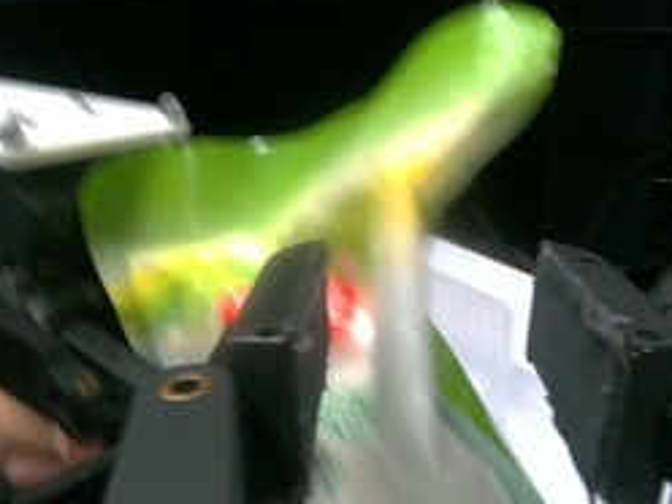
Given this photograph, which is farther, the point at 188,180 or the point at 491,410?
the point at 491,410

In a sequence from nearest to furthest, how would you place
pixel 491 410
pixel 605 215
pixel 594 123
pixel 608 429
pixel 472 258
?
pixel 608 429 < pixel 491 410 < pixel 472 258 < pixel 594 123 < pixel 605 215

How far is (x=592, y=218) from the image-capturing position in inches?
64.54

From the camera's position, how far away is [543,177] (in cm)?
159.5

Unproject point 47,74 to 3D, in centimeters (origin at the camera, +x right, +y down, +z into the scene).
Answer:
(-52.4, -32.4, 111.2)

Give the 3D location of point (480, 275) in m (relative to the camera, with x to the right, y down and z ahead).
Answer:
(0.166, 0.026, 0.664)

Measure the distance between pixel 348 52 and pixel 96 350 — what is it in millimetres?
1408

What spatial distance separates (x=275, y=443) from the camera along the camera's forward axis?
0.238 feet

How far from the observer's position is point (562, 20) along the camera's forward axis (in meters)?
1.471

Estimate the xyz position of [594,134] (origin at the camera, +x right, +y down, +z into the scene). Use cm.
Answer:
(69.1, -31.4, 153.3)

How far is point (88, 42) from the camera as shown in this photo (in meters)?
1.136

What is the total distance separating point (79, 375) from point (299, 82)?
52.44 inches

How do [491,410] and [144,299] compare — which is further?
[491,410]

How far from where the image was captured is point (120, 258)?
174mm

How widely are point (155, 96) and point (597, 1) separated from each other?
106.0 centimetres

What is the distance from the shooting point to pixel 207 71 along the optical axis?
1289 millimetres

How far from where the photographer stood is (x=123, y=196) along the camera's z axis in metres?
0.177

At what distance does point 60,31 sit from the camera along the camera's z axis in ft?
3.620

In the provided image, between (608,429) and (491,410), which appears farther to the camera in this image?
(491,410)

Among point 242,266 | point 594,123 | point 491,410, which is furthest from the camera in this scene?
point 594,123

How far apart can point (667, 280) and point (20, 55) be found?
70.93 inches

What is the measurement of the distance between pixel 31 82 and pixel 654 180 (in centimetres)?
154.8

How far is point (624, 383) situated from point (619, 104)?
1.623 meters
